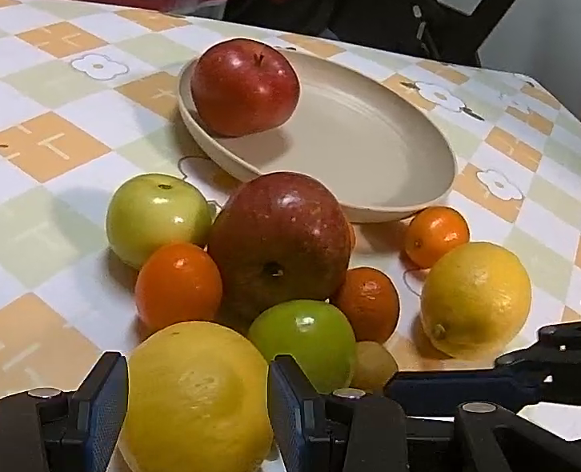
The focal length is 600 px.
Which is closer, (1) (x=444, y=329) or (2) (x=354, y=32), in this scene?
(1) (x=444, y=329)

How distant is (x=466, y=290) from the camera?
275 mm

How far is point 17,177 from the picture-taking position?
30.1 centimetres

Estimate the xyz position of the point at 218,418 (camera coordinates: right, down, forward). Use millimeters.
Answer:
(-21, 55, 176)

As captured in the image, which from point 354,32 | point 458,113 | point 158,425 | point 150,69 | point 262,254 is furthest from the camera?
point 354,32

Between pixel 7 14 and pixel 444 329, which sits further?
pixel 7 14

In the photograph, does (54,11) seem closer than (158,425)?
No

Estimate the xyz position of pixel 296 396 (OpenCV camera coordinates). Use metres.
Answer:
(0.002, 0.033, 0.123)

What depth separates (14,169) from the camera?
30.4 centimetres

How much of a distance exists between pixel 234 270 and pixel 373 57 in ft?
1.378

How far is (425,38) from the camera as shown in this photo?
132.5cm

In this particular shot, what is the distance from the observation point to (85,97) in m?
0.381

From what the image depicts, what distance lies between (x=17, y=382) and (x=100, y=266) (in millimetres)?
77

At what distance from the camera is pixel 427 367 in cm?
29.1

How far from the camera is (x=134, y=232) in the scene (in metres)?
0.252

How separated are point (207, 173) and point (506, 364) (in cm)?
21.2

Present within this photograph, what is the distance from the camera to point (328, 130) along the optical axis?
1.415ft

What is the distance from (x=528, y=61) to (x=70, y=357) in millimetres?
1562

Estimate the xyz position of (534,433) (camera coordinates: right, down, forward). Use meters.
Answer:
(0.042, 0.032, 0.091)

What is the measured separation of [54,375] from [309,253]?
115mm

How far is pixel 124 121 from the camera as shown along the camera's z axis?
373 mm

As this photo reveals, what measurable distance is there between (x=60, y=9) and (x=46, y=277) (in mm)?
332

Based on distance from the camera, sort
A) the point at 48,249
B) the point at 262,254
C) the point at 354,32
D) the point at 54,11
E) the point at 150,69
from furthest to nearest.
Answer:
the point at 354,32
the point at 54,11
the point at 150,69
the point at 48,249
the point at 262,254
